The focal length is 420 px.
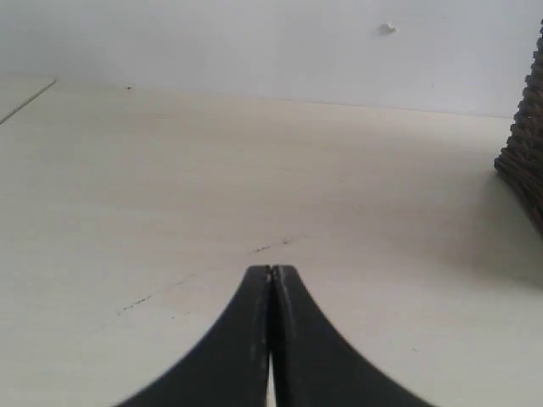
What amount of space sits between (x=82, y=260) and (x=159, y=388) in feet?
1.084

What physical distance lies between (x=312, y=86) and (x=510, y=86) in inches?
12.12

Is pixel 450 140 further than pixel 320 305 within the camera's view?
Yes

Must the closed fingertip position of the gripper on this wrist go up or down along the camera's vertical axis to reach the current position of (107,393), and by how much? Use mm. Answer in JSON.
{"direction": "down", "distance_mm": 99}

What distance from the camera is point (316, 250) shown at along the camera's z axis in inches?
15.19

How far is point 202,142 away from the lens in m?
0.554

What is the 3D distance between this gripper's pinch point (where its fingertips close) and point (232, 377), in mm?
55

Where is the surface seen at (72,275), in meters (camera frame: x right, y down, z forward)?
(-0.161, 0.074, 0.344)

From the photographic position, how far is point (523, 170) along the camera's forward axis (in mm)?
467

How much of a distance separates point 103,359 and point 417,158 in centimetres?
43.1

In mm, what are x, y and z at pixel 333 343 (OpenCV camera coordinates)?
(12, 29, 78)

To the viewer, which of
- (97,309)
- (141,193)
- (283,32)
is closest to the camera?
(97,309)

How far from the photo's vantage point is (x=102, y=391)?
0.265 metres

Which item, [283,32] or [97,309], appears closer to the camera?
[97,309]

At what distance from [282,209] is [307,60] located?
0.324 meters

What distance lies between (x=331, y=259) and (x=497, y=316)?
0.138m

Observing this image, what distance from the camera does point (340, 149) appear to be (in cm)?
55.7

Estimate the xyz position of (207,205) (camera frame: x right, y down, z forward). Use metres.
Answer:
(-0.065, 0.022, 0.434)

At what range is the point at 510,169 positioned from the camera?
497 millimetres

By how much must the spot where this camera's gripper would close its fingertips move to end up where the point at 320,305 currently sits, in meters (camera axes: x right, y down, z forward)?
(0.038, 0.064, 0.213)

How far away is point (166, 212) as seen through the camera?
421mm

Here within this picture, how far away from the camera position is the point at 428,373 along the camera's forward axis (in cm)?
29.2

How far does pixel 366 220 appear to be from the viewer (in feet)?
1.405

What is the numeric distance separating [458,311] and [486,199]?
0.598 feet

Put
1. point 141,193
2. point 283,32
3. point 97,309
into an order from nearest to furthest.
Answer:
1. point 97,309
2. point 141,193
3. point 283,32

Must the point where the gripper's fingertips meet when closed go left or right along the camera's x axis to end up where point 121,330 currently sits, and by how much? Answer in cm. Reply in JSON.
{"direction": "left", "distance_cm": 10.8}

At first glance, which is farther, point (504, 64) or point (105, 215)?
point (504, 64)
